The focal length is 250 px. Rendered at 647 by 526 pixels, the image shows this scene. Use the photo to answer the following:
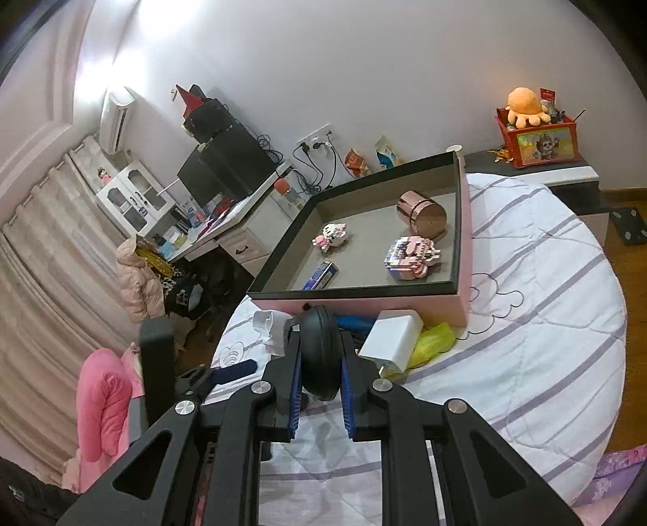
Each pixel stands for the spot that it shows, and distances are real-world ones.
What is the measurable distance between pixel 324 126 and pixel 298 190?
1.368 ft

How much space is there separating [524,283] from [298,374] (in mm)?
209

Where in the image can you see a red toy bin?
(541,141)

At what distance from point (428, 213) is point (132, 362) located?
5.959ft

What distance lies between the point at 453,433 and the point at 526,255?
0.218 metres

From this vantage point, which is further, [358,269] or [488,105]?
[488,105]

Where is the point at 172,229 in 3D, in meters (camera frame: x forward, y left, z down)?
(2.165, 1.475, -0.484)

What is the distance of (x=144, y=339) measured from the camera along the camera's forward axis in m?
0.132

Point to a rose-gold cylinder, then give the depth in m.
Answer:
(422, 214), 0.254 m

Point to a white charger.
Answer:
[390, 337]

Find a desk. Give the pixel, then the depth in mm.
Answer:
[242,217], 1097 mm

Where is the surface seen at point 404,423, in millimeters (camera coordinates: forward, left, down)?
(56, -23, 40)

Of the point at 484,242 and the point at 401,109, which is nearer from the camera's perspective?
the point at 484,242

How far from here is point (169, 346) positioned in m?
0.142

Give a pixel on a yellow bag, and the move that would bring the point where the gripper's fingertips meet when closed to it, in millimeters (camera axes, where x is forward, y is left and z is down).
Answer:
(436, 340), offset (55, -95, 15)

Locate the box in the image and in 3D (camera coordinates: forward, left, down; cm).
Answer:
(463, 259), at (18.6, -12.3, -1.5)

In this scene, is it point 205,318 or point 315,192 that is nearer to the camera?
point 315,192

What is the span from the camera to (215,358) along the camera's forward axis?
0.386m

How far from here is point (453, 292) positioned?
165 millimetres

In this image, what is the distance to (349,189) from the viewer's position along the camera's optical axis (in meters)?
0.407

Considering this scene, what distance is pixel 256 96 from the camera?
3.509 ft

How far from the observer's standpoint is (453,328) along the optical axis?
0.191 m

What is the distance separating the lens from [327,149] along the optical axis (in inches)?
47.03
